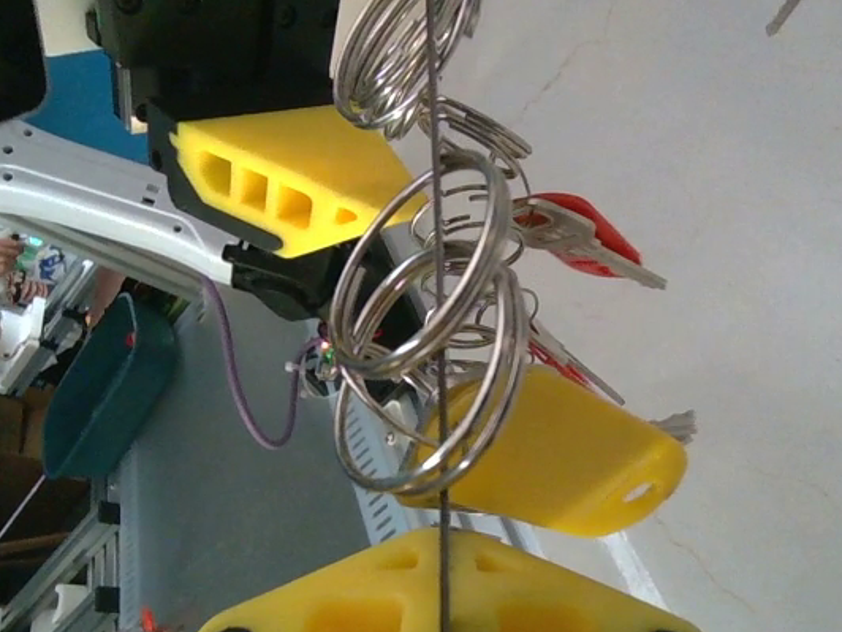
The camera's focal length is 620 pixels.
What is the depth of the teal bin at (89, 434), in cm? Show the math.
Actual size ~ 24.8 cm
Edges: (55, 477), (158, 313)
Size in pixels = sqrt((158 - 55)**2 + (477 - 313)**2) = 194 px
Depth = focal length * actual size / size in pixels = 620 * 24.8 / 194 = 79.3 cm
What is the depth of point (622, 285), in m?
0.404
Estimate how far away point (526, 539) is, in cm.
38.6
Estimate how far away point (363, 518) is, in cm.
48.9
